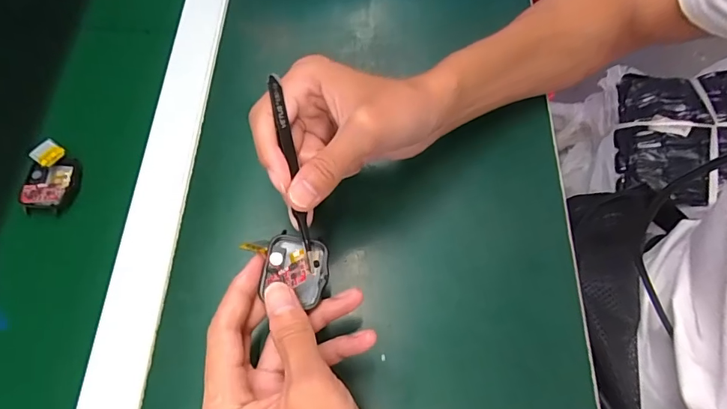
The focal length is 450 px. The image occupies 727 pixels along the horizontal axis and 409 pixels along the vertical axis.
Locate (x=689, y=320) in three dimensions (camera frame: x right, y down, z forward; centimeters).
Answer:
(26.3, 9.3, 36.2)

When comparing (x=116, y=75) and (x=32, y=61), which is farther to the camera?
(x=32, y=61)

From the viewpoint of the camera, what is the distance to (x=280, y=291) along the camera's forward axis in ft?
0.822

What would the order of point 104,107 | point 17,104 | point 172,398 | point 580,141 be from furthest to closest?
point 17,104, point 580,141, point 104,107, point 172,398

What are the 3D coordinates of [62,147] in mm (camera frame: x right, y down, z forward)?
(-241, -45, 359)

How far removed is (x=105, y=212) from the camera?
0.360m

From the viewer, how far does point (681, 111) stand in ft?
2.477

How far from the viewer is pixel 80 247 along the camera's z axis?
13.73 inches

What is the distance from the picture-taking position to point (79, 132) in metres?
0.371

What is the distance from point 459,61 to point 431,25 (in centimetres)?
16.3

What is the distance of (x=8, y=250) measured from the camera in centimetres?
33.3

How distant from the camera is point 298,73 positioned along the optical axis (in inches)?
10.88

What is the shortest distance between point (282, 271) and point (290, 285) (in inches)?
0.45

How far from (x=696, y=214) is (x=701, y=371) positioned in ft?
1.447

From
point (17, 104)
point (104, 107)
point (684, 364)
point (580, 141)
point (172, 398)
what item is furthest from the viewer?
point (17, 104)

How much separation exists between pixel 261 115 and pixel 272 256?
8.5 centimetres

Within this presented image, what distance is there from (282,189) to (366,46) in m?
0.219

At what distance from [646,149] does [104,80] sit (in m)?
0.773

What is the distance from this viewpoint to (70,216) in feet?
1.150

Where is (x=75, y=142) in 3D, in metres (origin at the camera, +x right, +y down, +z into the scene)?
(-0.235, -0.050, 0.367)

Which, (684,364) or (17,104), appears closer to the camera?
(684,364)

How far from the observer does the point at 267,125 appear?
10.35 inches

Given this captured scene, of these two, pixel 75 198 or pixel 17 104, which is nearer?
pixel 75 198
